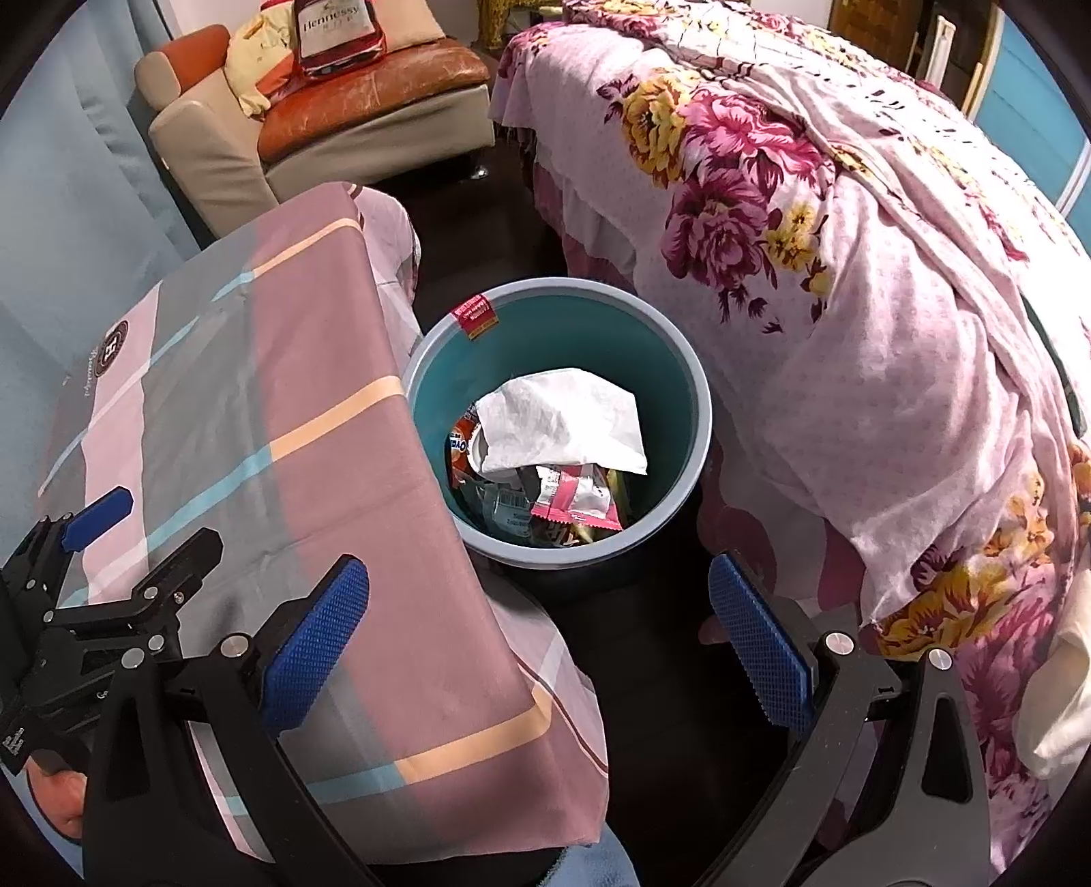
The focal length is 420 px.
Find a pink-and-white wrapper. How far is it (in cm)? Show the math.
Position in the image: (573, 494)
Endpoints: (576, 523), (582, 465)
Size in the image = √((582 − 576)² + (523 − 465)²) = 58 px
Actual size ≈ 4.1 cm
Depth = focal length × actual size / size in the image = 420 × 4.1 / 58 = 29.7 cm
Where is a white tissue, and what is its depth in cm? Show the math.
Position in the image: (558, 417)
Endpoints: (480, 420), (638, 421)
Size in the image = √((638 − 480)² + (421 − 420)²) = 158 px
Actual size ≈ 12.5 cm
Depth = focal length × actual size / size in the image = 420 × 12.5 / 158 = 33.2 cm
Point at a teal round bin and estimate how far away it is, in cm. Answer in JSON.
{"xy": [554, 321], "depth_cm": 37.1}
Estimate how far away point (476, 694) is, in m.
0.180
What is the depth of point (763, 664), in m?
0.072
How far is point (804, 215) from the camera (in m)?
0.222
